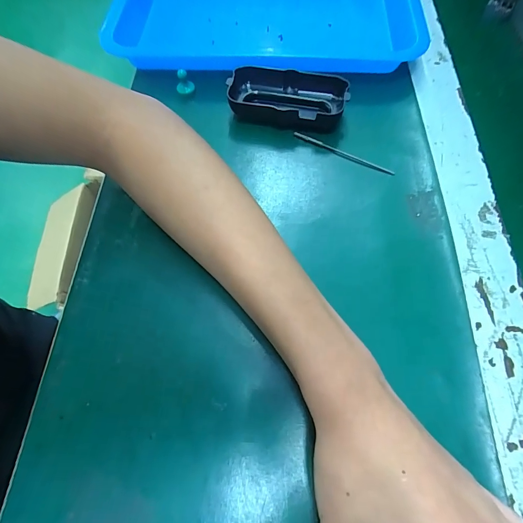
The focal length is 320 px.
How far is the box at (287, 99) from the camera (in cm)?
30.4
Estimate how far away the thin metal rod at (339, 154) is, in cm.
28.8
